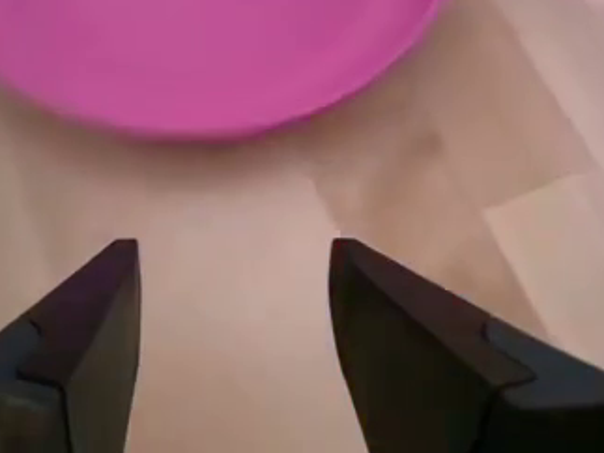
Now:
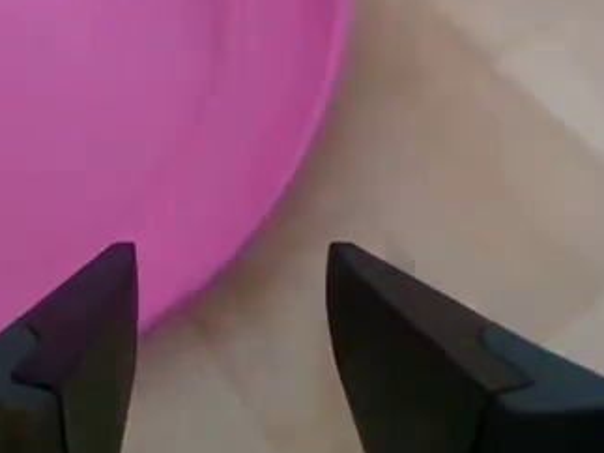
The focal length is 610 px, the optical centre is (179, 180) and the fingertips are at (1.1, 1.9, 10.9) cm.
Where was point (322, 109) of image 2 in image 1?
[403, 51]
